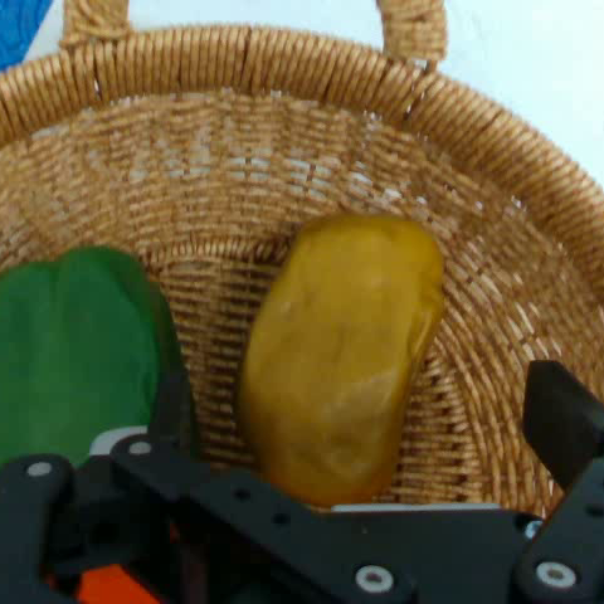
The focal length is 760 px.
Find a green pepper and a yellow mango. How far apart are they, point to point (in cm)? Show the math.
Green pepper: pixel (54, 366), depth ≈ 21.0 cm
Yellow mango: pixel (344, 360), depth ≈ 21.6 cm
Difference in the image plane ≈ 8.1 cm
Depth difference = 21.6 − 21.0 = 0.6 cm
Total distance = √(difference in the image plane² + depth difference²) = √(8.1² + 0.6²) = 8.1 cm
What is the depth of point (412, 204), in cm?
25.1
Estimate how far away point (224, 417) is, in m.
0.259
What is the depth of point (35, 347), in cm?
21.3
